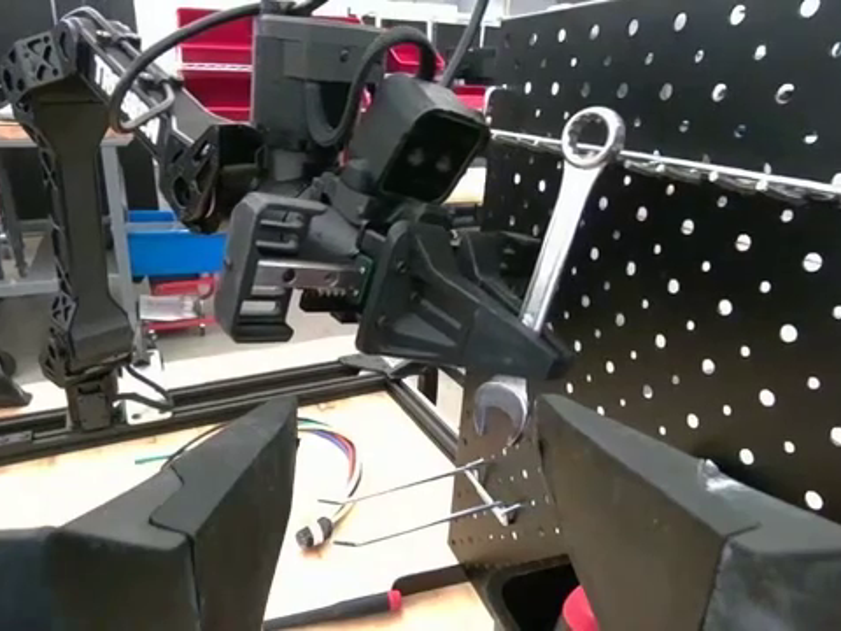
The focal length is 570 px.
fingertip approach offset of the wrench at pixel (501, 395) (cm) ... 10.2
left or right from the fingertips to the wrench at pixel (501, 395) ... right
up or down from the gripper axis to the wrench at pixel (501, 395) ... down
